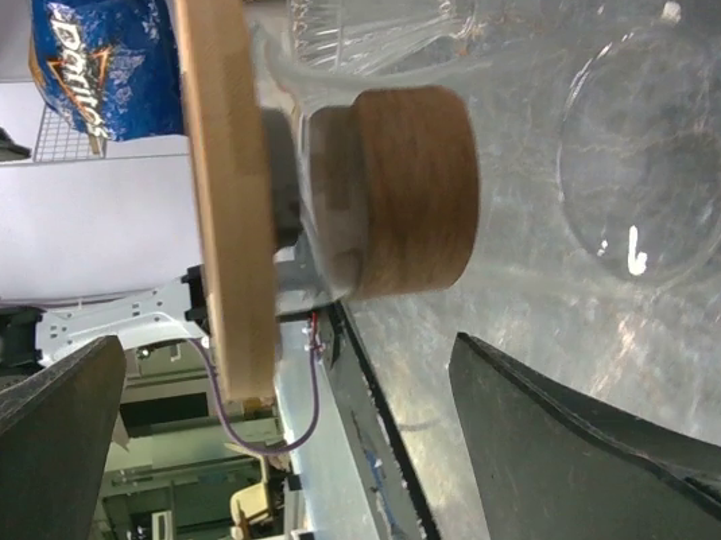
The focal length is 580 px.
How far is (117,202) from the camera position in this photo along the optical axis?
2.982ft

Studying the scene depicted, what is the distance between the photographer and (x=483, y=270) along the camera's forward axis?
0.316 metres

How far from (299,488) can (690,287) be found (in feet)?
3.023

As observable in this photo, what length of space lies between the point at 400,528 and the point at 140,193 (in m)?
0.664

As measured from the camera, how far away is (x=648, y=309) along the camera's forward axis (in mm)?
209

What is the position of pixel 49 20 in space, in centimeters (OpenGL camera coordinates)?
(-29.6, 23.8, -52.3)

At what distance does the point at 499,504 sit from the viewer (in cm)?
12.0

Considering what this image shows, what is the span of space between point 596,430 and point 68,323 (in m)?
0.665

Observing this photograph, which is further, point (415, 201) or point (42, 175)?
point (42, 175)

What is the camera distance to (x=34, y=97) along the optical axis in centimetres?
76.6

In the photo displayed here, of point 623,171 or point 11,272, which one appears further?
point 11,272

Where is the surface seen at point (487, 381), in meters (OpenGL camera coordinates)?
(0.026, -0.024, -0.126)

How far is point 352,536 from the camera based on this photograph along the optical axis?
66.7 cm

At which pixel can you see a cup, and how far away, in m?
(413, 187), 0.147 m

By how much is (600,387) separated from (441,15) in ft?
0.696

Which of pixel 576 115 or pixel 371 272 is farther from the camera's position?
pixel 576 115

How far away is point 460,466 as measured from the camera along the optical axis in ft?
1.216

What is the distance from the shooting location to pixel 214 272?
11.4 centimetres
